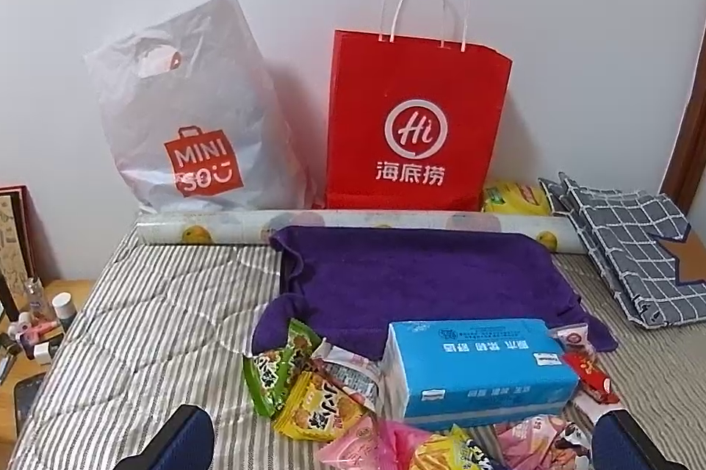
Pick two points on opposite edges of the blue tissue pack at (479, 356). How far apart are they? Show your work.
Physical size ≈ 9.4 cm
Opposite edges: (478, 320), (481, 424)
Size in the image = √((481 − 478)² + (424 − 320)²) = 104 px
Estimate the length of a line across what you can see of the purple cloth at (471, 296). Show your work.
Physical size ≈ 34.3 cm
Opposite edges: (281, 291), (579, 299)
Size in the image = √((579 − 281)² + (299 − 291)²) = 298 px
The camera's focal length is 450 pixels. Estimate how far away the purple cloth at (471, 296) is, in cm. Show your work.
Distance = focal length × physical size ÷ size in the image = 450 × 34.3 ÷ 298 = 51.8 cm
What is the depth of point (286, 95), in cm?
63.0
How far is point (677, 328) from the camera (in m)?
0.553
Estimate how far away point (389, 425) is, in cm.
32.7
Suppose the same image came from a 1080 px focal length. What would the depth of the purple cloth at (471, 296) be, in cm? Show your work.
Distance = focal length × physical size ÷ size in the image = 1080 × 34.3 ÷ 298 = 124.3 cm
